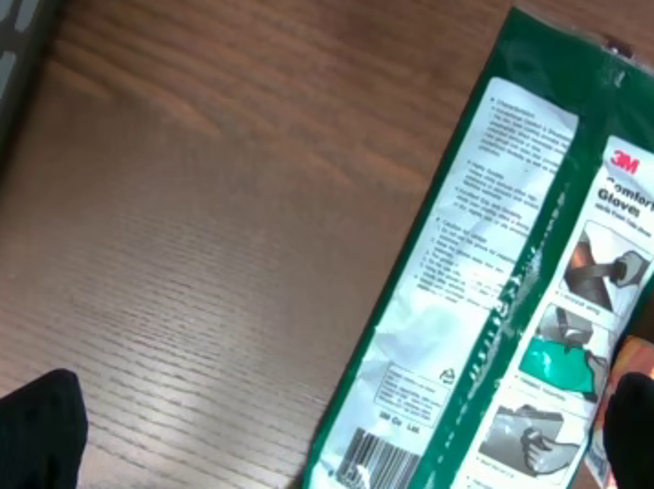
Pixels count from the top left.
The sideways correction needed to align the end effector with the green glove pack at x=587, y=147 is thirteen centimetres to the right.
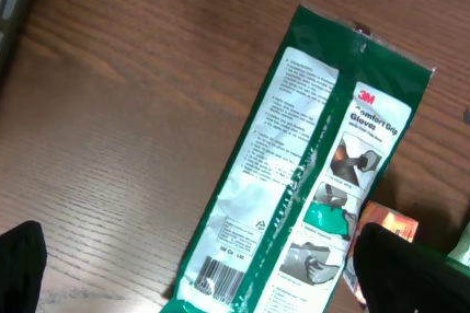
The sideways correction needed to align the end effector with the green glove pack at x=342, y=89 is thirteen centimetres to the right.
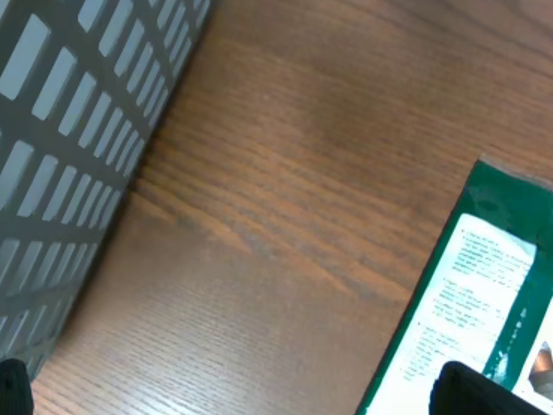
The sideways correction needed to align the end effector with the packet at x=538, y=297 is twenty centimetres to the right.
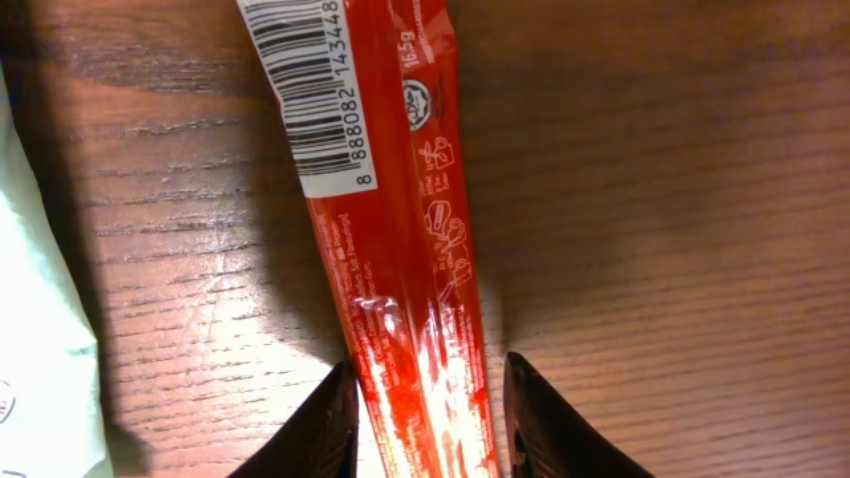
The sideways correction needed to align the end effector with the red packet is one centimetre to the left.
